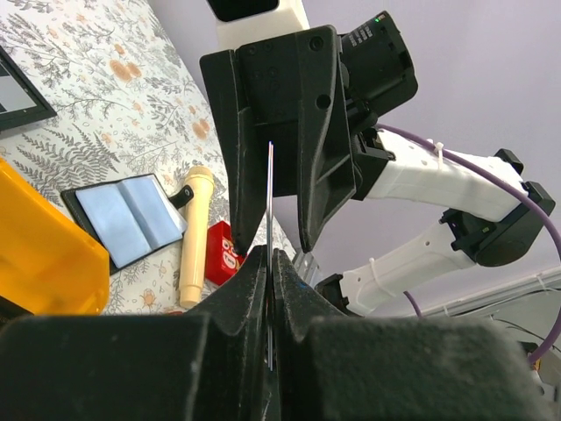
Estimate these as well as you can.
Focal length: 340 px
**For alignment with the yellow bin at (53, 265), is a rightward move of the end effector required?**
no

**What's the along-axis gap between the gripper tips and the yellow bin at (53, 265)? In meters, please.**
0.070m in the pointing direction.

